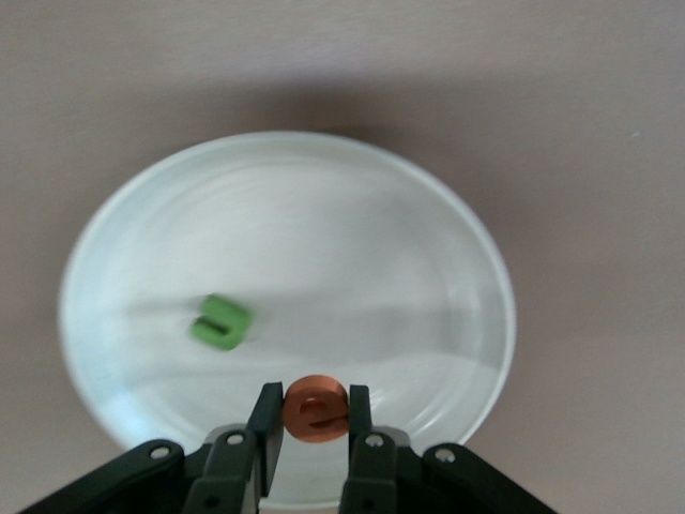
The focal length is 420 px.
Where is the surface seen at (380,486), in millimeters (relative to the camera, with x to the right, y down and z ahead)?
(8, 51, 92)

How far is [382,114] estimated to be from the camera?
0.555ft

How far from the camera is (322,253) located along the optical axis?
0.189m

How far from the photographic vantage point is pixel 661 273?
0.200 m

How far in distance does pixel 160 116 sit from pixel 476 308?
160mm

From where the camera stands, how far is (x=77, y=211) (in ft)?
0.600

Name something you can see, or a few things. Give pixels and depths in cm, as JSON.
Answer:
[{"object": "beige plate", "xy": [450, 269], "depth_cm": 18.7}]

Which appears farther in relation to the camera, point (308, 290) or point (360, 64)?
point (308, 290)

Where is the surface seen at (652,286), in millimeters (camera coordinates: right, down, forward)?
(152, 14, 203)

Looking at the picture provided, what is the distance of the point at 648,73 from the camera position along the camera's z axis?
16.5 cm

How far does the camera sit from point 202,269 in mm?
190

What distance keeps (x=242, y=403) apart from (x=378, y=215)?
125mm

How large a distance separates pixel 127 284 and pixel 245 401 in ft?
0.282

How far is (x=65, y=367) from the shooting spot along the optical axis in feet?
0.710

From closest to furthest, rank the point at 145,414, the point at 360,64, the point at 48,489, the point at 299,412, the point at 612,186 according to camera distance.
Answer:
the point at 299,412 → the point at 360,64 → the point at 612,186 → the point at 145,414 → the point at 48,489

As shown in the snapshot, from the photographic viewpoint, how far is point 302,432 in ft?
0.459

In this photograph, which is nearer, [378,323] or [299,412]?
[299,412]

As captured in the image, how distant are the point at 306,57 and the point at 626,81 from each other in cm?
12.9
